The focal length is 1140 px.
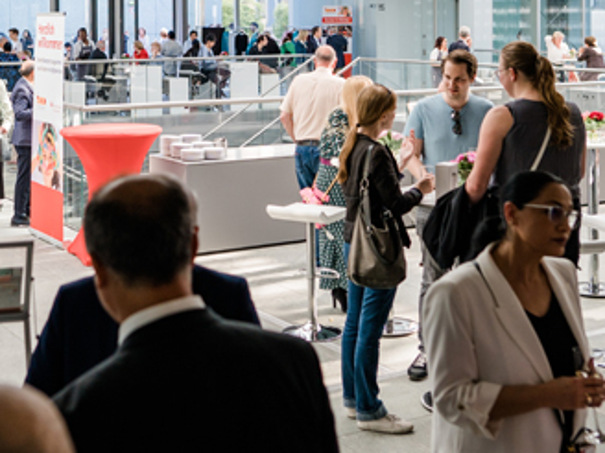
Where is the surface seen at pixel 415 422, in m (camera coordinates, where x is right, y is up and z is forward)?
(0.51, -0.88, 5.27)

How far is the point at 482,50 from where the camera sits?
24.3 meters

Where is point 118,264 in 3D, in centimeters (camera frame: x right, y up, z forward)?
(-28, -6, 171)

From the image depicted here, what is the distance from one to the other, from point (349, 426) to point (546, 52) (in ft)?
63.7

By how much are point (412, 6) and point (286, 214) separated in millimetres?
19507

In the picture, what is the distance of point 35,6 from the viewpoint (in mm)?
25514

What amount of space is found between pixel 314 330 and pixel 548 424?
157 inches

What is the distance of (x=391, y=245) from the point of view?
16.3 feet

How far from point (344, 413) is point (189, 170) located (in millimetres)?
4107

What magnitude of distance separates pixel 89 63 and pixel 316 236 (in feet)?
23.4

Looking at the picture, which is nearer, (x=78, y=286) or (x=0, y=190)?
(x=78, y=286)

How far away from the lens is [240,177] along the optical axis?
9.32 metres

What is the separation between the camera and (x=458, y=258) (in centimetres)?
478

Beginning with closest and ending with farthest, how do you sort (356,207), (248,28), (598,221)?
(356,207) < (598,221) < (248,28)

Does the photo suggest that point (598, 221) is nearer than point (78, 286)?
No

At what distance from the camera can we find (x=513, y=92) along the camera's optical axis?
504 centimetres

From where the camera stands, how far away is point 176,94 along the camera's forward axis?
17940 mm

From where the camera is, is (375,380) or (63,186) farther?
(63,186)

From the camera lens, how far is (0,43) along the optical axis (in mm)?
19955

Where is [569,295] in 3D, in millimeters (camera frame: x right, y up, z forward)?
(629, -161, 2766)

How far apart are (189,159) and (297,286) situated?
1721 mm

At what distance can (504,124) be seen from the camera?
4.80 meters

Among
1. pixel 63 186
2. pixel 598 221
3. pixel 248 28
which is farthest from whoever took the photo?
pixel 248 28
